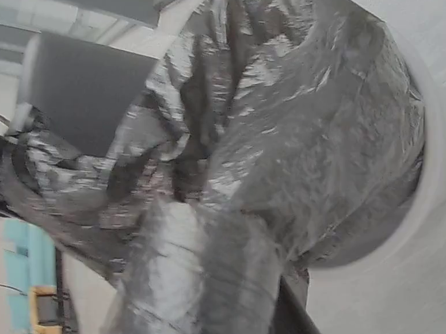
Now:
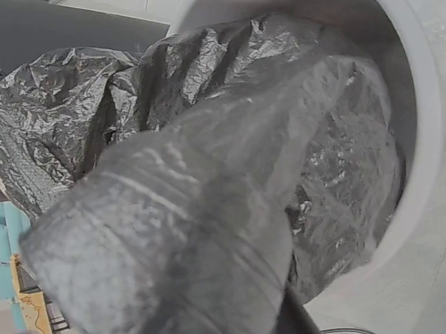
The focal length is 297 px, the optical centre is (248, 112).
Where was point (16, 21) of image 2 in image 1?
[90, 61]
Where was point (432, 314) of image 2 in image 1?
out of view
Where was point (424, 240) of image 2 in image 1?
out of view
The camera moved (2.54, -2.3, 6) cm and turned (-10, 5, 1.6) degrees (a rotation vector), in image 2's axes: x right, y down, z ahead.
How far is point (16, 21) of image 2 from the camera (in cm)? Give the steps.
In image 1: (90, 61)
Lens distortion: too large to triangulate
Depth: about 33.1 cm
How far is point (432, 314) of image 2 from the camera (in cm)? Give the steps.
In image 1: out of view, so can't triangulate
Depth: about 29.2 cm
